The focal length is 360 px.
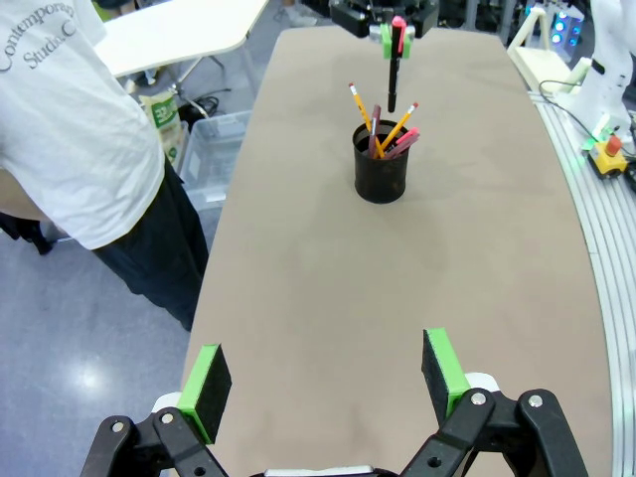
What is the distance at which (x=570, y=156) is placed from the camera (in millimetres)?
742

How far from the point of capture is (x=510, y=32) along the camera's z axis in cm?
227.1

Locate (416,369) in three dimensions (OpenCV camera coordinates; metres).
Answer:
(0.117, 0.155, 0.423)

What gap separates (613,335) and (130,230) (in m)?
1.038

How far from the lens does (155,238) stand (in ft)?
2.597

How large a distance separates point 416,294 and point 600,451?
362mm

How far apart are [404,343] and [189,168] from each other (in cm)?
161.8

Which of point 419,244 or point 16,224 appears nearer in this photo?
point 419,244

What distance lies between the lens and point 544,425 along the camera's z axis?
76 mm

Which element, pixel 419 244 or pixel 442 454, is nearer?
pixel 442 454

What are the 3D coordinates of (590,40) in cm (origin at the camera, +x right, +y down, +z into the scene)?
(266.4, -203.5, 243.2)

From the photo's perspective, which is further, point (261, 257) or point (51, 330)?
point (51, 330)

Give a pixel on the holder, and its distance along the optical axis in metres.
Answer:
(382, 135), 0.515 metres

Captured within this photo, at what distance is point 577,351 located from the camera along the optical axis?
1.313 feet

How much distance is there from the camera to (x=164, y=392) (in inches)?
51.79

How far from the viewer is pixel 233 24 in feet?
3.082

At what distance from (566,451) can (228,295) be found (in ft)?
1.565

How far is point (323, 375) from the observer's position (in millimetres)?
433
